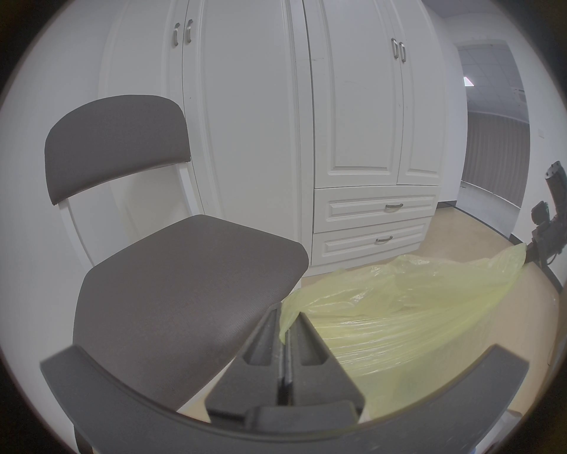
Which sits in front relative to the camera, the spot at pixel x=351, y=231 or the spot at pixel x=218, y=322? the spot at pixel x=218, y=322
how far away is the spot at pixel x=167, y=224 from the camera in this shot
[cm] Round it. ~50 cm
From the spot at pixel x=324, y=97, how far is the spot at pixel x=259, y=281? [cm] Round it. ~55 cm
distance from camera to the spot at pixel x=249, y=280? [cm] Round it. ~18 cm
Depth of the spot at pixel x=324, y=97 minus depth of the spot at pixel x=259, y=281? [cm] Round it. ~21 cm
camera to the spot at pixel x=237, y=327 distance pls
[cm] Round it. ~13 cm
